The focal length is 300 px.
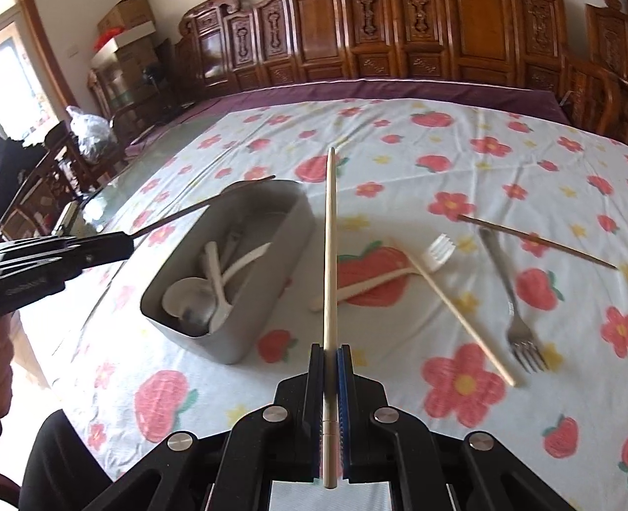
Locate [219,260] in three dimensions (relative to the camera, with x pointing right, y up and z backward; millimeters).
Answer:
(-113, -5, -352)

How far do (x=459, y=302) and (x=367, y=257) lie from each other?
0.346 ft

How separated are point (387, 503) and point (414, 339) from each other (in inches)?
5.38

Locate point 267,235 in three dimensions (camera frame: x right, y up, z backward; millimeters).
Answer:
(-59, 26, -377)

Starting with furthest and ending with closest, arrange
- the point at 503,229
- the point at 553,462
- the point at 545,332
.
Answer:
the point at 503,229 → the point at 545,332 → the point at 553,462

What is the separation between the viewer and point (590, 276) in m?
0.220

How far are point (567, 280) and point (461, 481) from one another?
0.924 feet

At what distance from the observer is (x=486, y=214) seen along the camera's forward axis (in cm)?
31.4

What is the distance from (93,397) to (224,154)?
1.685ft

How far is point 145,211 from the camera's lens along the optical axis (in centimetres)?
53.8

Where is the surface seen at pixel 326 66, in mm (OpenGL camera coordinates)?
(48, 880, -1220)

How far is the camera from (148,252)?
43.4 cm

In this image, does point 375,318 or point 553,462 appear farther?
point 375,318

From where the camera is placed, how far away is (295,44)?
1.215 metres

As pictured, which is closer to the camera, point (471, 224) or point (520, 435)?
point (520, 435)

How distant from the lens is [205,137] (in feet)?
2.396

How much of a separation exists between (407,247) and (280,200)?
0.169 m

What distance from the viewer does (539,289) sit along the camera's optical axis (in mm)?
233

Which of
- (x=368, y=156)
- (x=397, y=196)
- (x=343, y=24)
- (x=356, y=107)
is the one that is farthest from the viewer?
(x=343, y=24)

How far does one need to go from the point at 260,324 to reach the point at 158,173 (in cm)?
56.9

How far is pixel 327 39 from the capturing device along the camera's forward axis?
3.718 ft

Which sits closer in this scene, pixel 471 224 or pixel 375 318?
pixel 375 318

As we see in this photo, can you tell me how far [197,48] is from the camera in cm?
146.5
